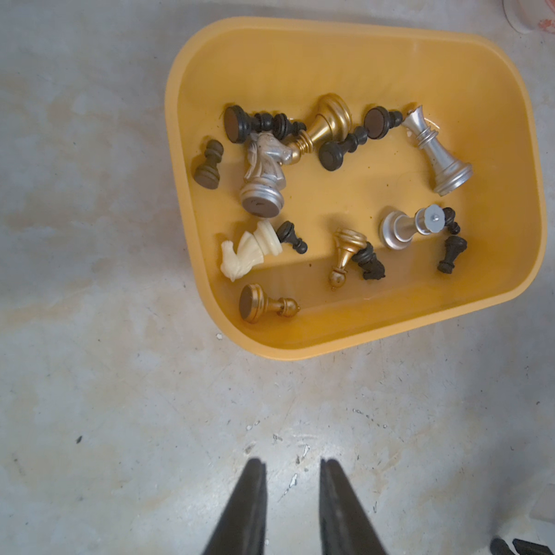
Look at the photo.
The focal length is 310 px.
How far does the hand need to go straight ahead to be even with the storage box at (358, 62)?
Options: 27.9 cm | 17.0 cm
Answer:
17.0 cm
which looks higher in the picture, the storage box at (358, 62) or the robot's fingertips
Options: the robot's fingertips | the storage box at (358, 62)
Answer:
the storage box at (358, 62)
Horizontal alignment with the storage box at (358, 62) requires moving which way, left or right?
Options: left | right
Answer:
right
